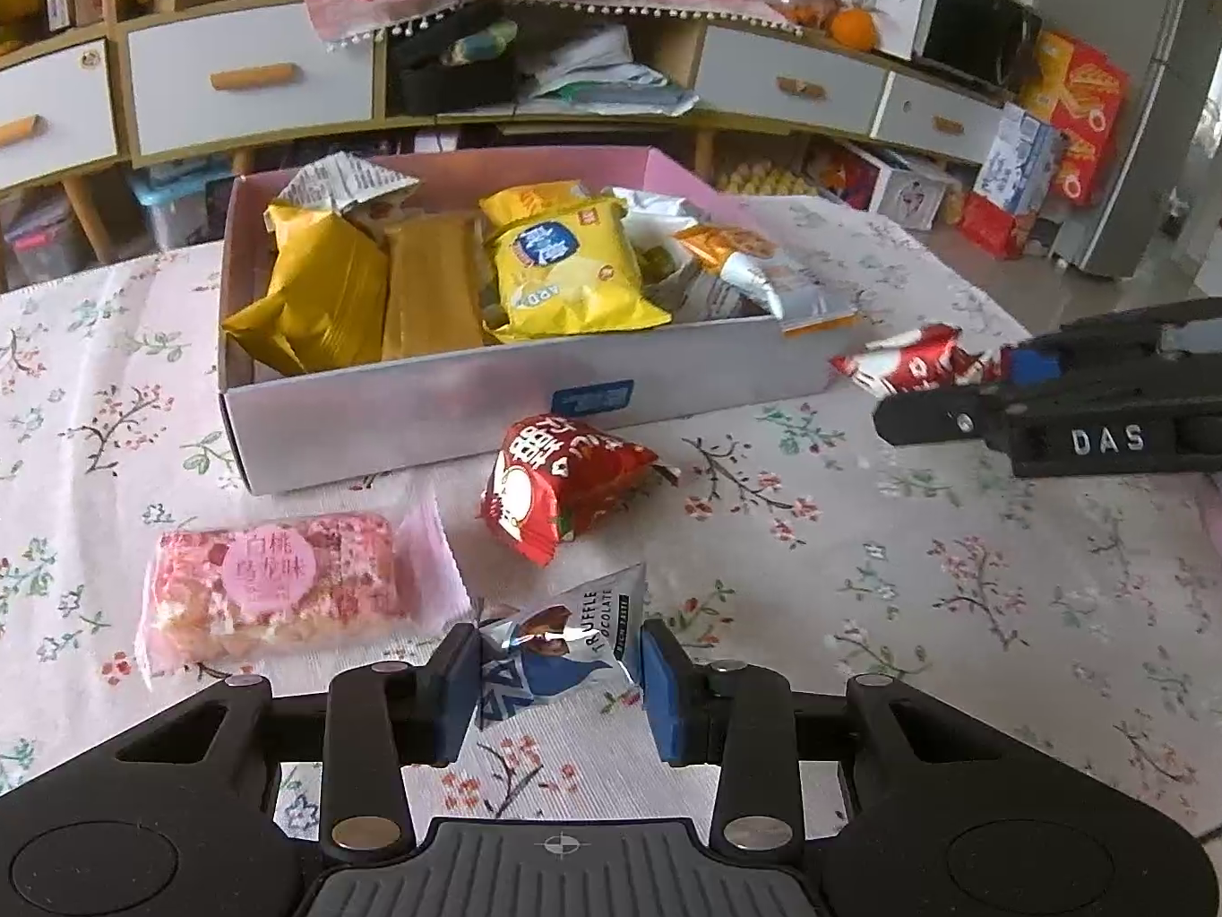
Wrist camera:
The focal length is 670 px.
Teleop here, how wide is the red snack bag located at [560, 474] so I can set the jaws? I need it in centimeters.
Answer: The red snack bag located at [560, 474] is roughly 4 cm across.
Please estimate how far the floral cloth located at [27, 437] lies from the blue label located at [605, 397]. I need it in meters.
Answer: The estimated distance from the blue label located at [605, 397] to the floral cloth located at [27, 437] is 0.24 m.
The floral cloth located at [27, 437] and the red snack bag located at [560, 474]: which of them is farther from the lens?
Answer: Between the floral cloth located at [27, 437] and the red snack bag located at [560, 474], the one lying at greater depth is the floral cloth.
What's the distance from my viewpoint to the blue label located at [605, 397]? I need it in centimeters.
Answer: The distance between the lens and the blue label located at [605, 397] is 24 cm.
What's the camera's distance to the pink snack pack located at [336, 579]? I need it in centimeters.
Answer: In camera coordinates, the pink snack pack located at [336, 579] has a depth of 18 cm.
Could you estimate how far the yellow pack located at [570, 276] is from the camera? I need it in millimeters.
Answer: From where the picture was taken, the yellow pack located at [570, 276] is about 226 mm away.
